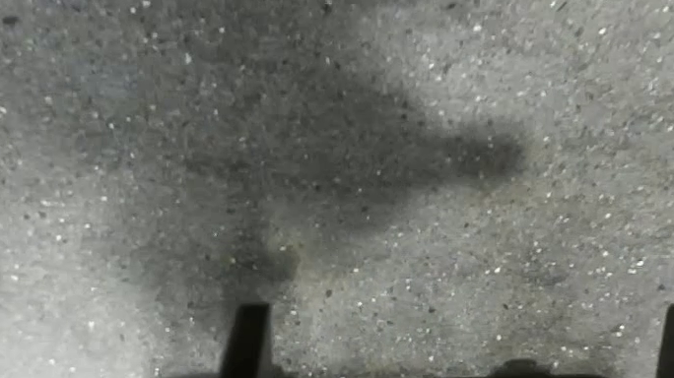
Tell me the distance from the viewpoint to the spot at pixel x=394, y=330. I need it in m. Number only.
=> 0.388
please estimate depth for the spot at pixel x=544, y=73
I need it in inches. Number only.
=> 12.8
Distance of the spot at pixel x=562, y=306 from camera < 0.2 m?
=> No
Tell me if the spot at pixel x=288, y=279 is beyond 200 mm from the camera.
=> Yes
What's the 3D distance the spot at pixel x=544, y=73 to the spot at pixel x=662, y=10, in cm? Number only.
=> 5.4
